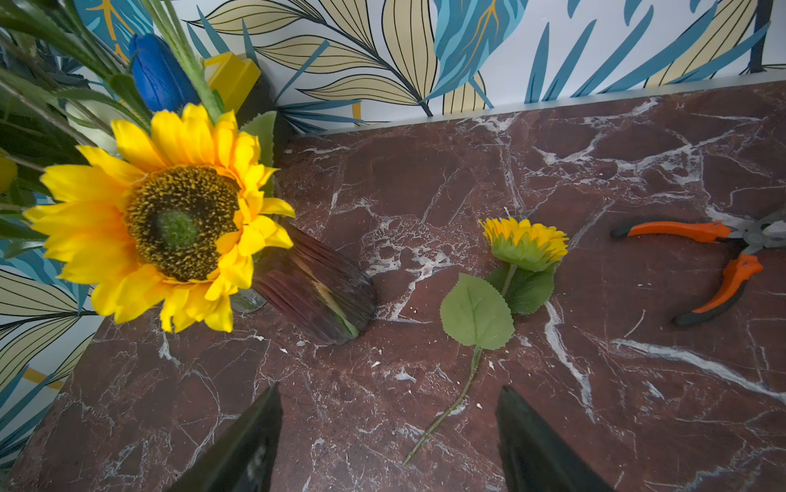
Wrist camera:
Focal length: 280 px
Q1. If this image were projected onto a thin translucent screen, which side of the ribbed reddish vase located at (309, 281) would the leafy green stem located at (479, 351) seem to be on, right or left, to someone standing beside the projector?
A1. right

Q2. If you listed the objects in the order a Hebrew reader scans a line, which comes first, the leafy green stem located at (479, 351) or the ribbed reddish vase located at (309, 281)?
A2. the leafy green stem

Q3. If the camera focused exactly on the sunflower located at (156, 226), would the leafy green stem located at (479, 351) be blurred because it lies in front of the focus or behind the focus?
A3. behind the focus

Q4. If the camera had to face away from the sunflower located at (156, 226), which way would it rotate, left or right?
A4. right

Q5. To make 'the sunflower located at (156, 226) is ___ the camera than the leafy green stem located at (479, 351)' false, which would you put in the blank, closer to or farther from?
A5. farther from

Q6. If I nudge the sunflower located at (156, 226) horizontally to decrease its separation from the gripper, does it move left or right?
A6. right

